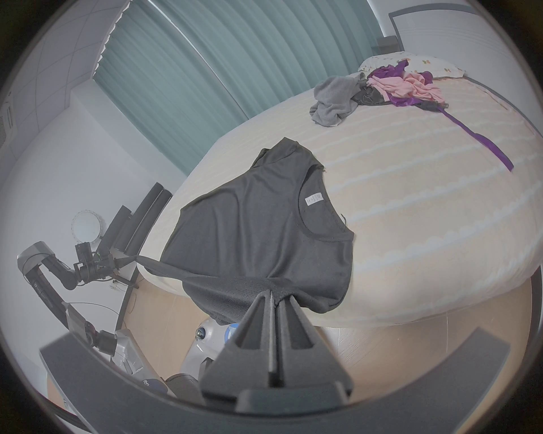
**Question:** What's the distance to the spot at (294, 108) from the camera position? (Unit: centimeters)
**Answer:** 72.3 centimeters.

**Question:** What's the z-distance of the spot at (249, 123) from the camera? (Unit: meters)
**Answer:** 1.108 meters.

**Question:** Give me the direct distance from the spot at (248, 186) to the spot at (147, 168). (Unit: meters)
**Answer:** 2.488 meters.

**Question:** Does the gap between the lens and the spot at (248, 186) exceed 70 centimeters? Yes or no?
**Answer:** No.

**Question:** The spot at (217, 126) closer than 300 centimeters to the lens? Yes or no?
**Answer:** Yes.

